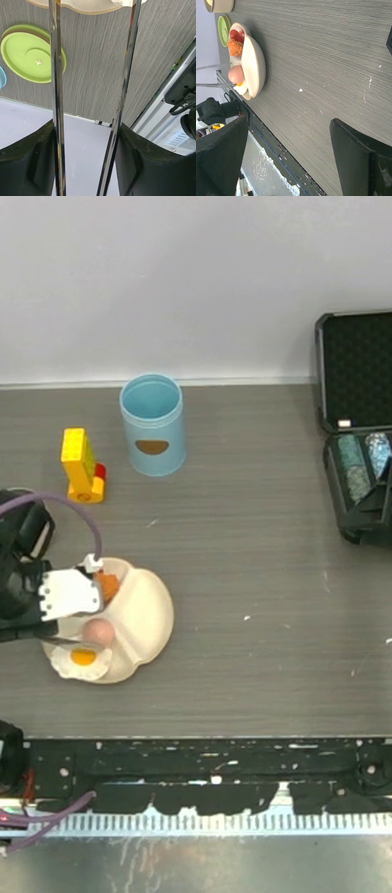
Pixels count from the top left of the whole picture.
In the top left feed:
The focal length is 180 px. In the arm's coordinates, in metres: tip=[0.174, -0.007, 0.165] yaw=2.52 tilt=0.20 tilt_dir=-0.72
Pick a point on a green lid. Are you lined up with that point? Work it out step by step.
Green lid: at (31, 53)
Where the gripper would land: (108, 30)
Offset right in the picture ≈ -0.120 m
Offset up in the picture ≈ -0.043 m
Picture right, in the arm's axes = (cos(yaw), sin(yaw)) = (cos(2.52), sin(2.52)) = (-0.813, 0.582)
Picture up, in the arm's axes = (-sin(yaw), cos(yaw)) = (-0.582, -0.813)
Move = offset right × picture right + offset up × picture up = -0.120 × (-0.813, 0.582) + (-0.043) × (-0.582, -0.813) = (0.123, -0.035) m
Goal = tip + move = (0.174, -0.007) + (0.123, -0.035) = (0.297, -0.042) m
Distance to move = √(0.123² + (-0.035)²) = 0.128 m
Lined up (within 0.02 m)? 0.128 ≥ 0.02, so no
